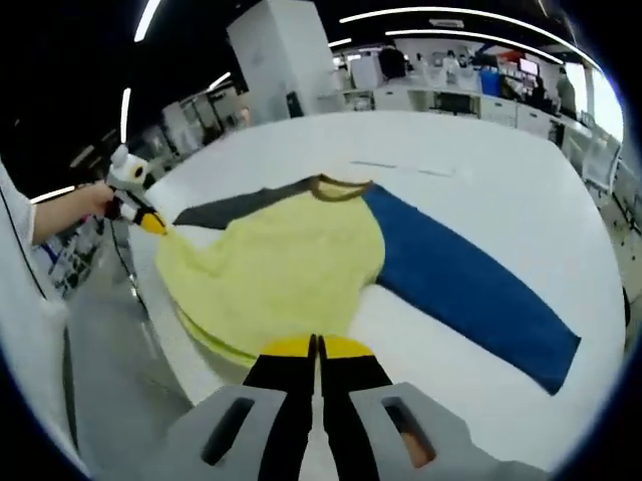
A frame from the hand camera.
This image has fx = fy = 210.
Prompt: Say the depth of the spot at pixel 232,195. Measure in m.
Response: 0.556 m

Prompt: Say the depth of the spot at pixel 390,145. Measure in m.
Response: 0.532 m

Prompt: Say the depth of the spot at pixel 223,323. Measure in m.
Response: 0.227 m

